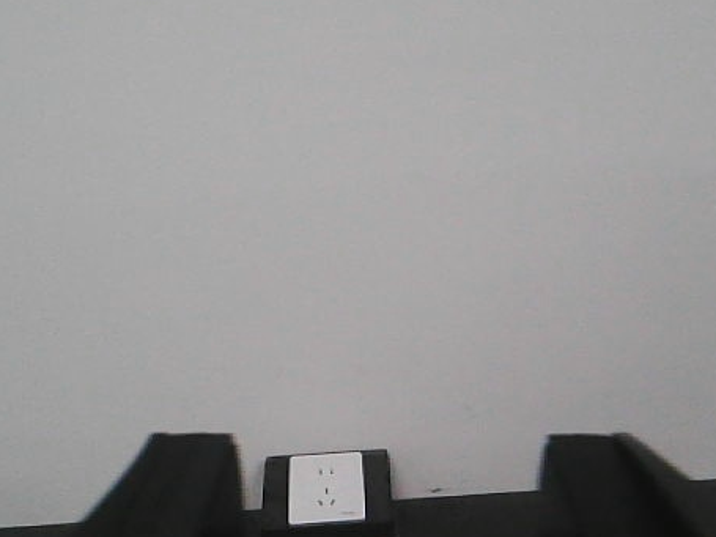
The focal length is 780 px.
Camera-to-pixel (274, 46) range? I need it in inches. -> That's 32.9 inches.
For this image, determine the depth of pixel (200, 244). I need it in inches. -> Close to 34.6 inches.
What's the distance to pixel (482, 8) from the camera position? I need it in inches. -> 32.8 inches, roughly.
What is the true 3D distance from pixel (482, 8) to pixel (428, 392)? I need it in inches. -> I get 17.4 inches.
Could you estimate how far pixel (428, 392) is from the camera? I need it in inches. -> Looks like 36.7 inches.
Need depth of pixel (10, 126) from the camera. I need it in inches. -> Around 33.2 inches.
